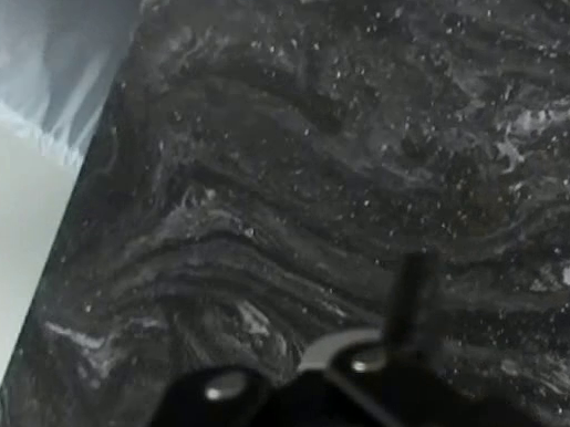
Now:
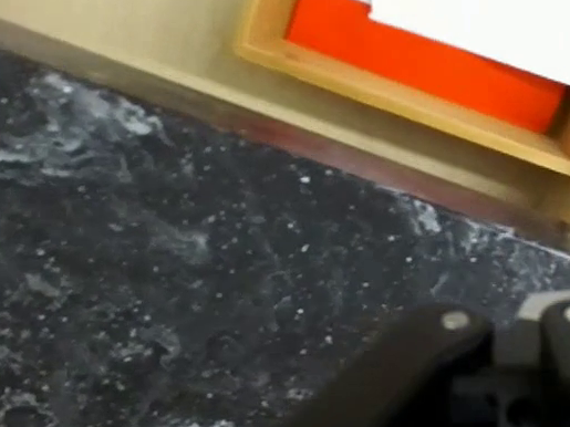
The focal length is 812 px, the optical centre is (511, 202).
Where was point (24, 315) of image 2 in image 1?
out of view
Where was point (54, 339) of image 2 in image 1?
out of view
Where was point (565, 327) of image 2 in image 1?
on the gripper
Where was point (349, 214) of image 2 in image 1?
out of view
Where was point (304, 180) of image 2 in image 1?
out of view
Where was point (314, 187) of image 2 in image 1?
out of view
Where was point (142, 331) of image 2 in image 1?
out of view
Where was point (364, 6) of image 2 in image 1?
out of view
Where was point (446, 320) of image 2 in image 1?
on the gripper
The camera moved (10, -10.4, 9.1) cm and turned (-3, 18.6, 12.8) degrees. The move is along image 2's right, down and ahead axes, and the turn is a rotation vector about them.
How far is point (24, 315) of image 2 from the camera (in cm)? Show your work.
Match in image 1: out of view, so can't triangulate
Estimated depth ≈ 24.8 cm
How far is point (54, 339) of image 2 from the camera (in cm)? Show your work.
Match in image 1: out of view, so can't triangulate
Estimated depth ≈ 25.0 cm
